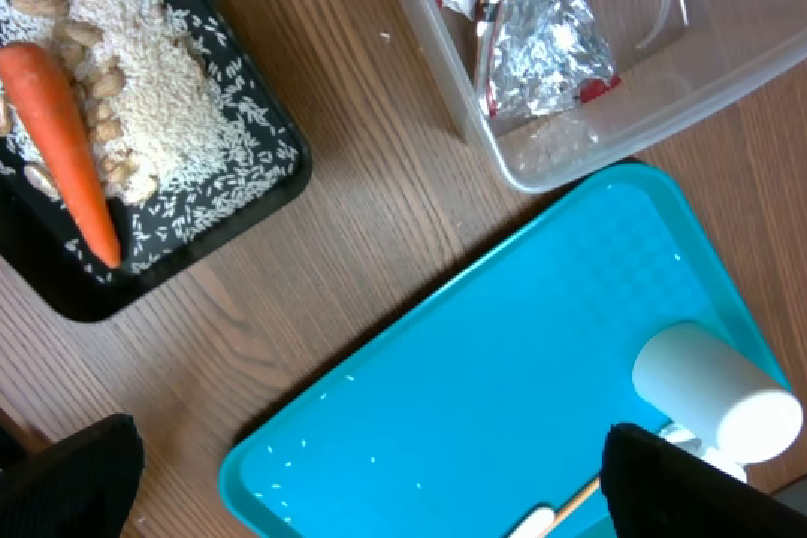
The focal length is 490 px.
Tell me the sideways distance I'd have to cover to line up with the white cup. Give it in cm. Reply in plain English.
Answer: The lateral move that lines the hand up with the white cup is 22.7 cm right.
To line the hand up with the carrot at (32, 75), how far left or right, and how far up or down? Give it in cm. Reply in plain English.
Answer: Relative to where the gripper currently aims, the carrot lies 18.0 cm left and 5.3 cm up.
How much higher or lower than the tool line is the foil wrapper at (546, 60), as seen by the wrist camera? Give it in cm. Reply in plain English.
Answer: To line the gripper up with the foil wrapper at (546, 60) in its own frame, it must move 5.8 cm up.
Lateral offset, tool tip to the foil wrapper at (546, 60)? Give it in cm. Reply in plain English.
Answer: The off-center distance of the foil wrapper at (546, 60) from the gripper centerline is 10.1 cm right.
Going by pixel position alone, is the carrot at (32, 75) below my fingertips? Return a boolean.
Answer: False.
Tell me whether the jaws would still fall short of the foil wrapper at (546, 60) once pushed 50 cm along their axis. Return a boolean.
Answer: False
